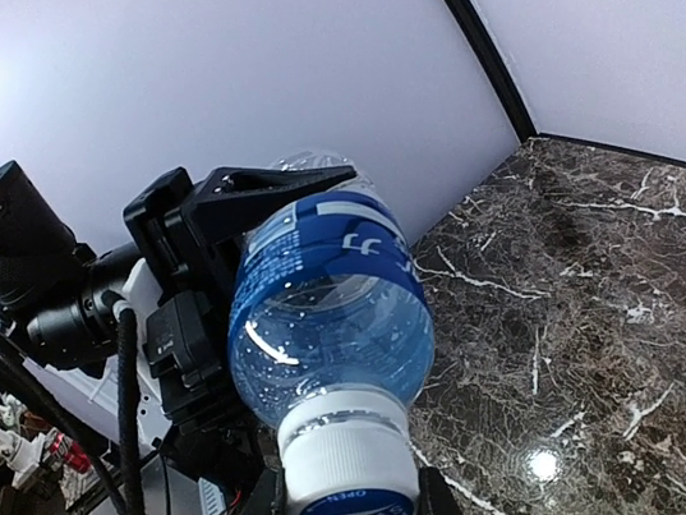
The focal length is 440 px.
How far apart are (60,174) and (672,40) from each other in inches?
33.05

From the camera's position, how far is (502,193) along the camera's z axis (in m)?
0.683

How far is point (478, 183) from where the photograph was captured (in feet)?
2.653

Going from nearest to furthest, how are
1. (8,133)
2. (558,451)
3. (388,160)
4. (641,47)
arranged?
1. (558,451)
2. (641,47)
3. (8,133)
4. (388,160)

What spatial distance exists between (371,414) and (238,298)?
5.2cm

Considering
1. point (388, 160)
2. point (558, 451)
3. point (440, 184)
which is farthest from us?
point (440, 184)

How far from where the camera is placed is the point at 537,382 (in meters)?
0.414

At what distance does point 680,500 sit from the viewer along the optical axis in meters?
0.241

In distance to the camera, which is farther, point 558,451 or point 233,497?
point 233,497

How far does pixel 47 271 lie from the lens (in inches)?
7.52

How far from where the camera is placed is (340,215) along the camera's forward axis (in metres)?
0.134

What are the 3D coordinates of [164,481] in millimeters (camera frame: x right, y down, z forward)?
(-315, 389, 654)

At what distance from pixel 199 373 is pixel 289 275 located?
4.3 centimetres

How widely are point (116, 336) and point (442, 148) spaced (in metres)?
0.664

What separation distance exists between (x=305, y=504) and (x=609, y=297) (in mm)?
463

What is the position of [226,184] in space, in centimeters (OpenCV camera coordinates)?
(-5.5, -3.5, 20.1)

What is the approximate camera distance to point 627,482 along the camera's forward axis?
283mm

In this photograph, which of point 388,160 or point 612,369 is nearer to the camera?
point 612,369

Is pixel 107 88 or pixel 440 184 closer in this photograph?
pixel 107 88

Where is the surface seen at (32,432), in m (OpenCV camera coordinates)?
(-1.031, 0.571, 1.116)

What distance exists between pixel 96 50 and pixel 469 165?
65.9 centimetres

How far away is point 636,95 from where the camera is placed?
496 mm

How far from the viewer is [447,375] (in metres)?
0.498
